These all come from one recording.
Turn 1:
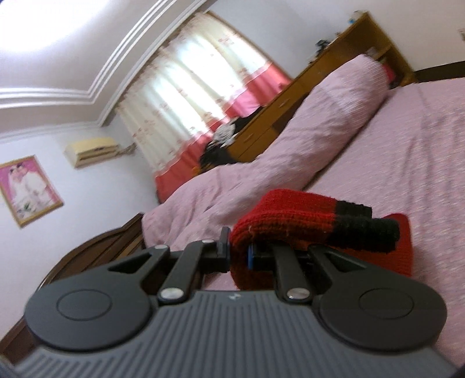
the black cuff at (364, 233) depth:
0.3 feet.
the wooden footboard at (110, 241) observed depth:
5.5 feet.
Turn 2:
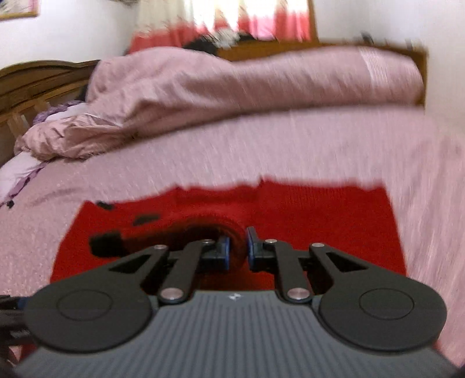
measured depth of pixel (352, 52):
2.1 feet.
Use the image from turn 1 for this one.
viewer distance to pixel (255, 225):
0.3 feet.
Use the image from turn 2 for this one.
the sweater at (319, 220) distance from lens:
0.7 feet.
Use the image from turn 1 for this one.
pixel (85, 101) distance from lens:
7.1 feet.
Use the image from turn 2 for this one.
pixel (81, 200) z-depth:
1.2 feet.
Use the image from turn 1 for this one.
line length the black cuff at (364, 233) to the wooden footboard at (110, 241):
6.8 feet.
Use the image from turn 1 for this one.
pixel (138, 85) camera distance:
8.9 feet.
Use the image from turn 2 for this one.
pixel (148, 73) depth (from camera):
3.0 feet.
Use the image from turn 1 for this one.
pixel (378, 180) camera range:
1.3 feet.
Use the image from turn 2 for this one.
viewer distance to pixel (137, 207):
1.0 feet.
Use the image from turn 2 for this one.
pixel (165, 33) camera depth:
6.8 feet.
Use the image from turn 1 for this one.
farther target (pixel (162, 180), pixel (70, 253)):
Pixel (162, 180).
